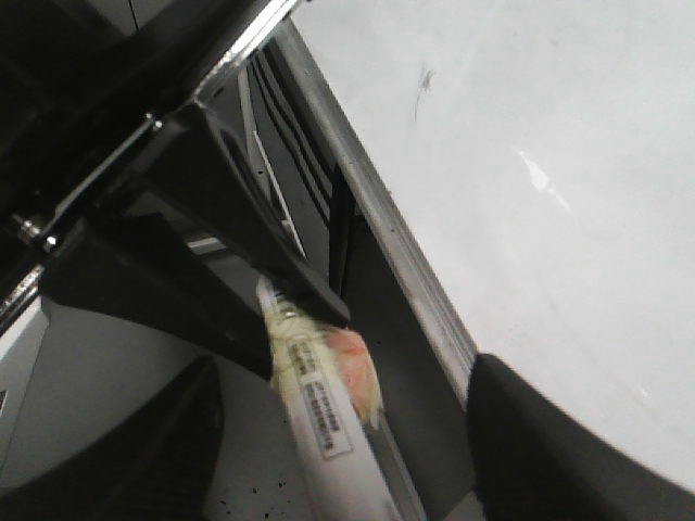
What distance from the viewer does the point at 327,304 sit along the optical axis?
14.9 centimetres

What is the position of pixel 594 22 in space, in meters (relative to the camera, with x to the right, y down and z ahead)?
(0.114, -0.106, 0.251)

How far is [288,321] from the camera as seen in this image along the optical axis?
5.68 inches

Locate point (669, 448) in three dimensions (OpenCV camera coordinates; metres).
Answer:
(0.115, 0.073, 0.195)

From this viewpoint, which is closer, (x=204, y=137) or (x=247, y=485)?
(x=204, y=137)

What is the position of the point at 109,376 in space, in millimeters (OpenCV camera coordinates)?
(-541, 283, 1196)

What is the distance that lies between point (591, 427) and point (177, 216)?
0.178 m

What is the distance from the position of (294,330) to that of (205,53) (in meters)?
0.074

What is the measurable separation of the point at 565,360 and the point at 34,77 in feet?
0.690

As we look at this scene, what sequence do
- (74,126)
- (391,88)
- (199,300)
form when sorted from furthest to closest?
(391,88) → (199,300) → (74,126)

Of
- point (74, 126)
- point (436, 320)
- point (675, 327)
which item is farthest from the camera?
point (436, 320)

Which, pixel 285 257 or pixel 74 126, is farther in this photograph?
pixel 285 257

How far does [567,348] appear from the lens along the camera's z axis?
8.90 inches

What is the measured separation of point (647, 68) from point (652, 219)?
0.067 metres

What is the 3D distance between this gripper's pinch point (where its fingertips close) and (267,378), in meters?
0.042

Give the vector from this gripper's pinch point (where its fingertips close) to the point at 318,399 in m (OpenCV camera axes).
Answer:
(-0.008, 0.001, 0.000)

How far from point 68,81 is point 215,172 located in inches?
1.44

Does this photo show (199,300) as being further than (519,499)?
Yes

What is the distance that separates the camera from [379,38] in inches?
13.81

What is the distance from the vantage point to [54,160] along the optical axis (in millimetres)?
123

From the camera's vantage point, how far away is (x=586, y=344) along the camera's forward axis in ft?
0.727

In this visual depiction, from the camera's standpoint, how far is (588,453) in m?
0.074

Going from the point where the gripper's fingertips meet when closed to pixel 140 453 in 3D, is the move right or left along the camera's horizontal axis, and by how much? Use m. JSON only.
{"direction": "left", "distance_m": 0.031}

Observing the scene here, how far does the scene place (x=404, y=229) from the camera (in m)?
0.301

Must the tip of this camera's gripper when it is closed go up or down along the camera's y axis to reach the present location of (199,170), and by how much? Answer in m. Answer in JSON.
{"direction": "up", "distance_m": 0.051}

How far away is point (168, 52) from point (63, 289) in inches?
2.50

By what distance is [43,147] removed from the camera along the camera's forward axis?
11.6 centimetres
